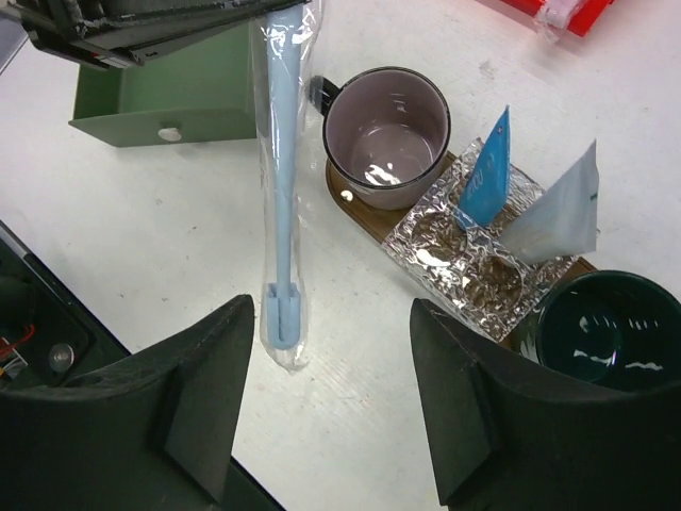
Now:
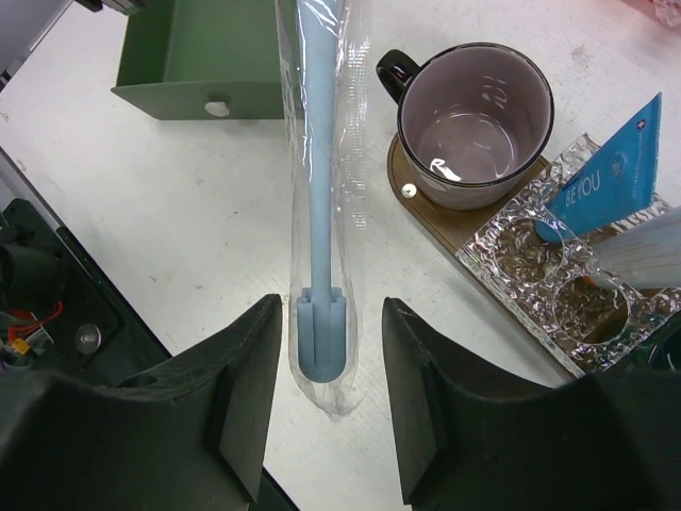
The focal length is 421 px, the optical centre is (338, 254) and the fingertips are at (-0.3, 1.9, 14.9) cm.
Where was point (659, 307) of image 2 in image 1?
[545, 277]
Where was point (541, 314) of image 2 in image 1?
[453, 292]
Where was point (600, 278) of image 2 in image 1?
[501, 257]
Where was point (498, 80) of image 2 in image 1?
[407, 96]
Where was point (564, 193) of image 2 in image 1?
[466, 188]
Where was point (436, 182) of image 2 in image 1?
[361, 187]
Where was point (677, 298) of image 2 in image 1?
[558, 268]
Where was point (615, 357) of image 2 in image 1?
[514, 322]
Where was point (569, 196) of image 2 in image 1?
[469, 190]
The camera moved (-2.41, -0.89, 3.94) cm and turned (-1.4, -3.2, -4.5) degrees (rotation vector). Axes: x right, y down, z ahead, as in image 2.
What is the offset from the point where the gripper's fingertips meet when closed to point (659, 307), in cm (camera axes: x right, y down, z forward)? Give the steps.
In image 1: (545, 277)
Lens distortion: small
Corrected for the turn = (545, 277) rotated by (1.4, 3.2, 4.5) degrees = (573, 285)
Parallax in x = 573 - 659 = -86 px
Pixels from centre = 573 - 338 = 235 px
Depth = (focal length * move right - pixels from centre * move ahead) / parallax = (421 * (-2.41) - 235 * 3.94) / (-86) = (-1014.61 - 925.9) / (-86) = -1940.51 / (-86) = 22.6 cm
Right of the camera ≈ 17.5 cm
Down from the camera ≈ 2.9 cm
Offset = (right, down, depth) - fingertips = (17.5, 2.9, 22.6) - (-0.3, 1.9, 14.9) = (17.8, 1.0, 7.7) cm
If I closed now, would that point be between the fingertips? no
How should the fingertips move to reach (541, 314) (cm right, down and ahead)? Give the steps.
In image 1: (453, 292)
Lens distortion: small
Corrected for the turn = (453, 292) rotated by (1.4, 3.2, 4.5) degrees = (475, 292)
Parallax in x = 475 - 541 = -66 px
Pixels from centre = 475 - 338 = 137 px
Depth = (focal length * move right - pixels from centre * move ahead) / parallax = (421 * (-2.41) - 137 * 3.94) / (-66) = (-1014.61 - 539.78) / (-66) = -1554.39 / (-66) = 23.6 cm
Right of the camera = (x - centre x) * depth / focal length = (541 - 338) * 23.6 / 421 = 11.4 cm
Down from the camera = (y - centre y) * depth / focal length = (314 - 254) * 23.6 / 421 = 3.4 cm
Offset = (right, down, depth) - fingertips = (11.4, 3.4, 23.6) - (-0.3, 1.9, 14.9) = (11.7, 1.5, 8.7) cm
If I closed now, would that point be between the fingertips? no
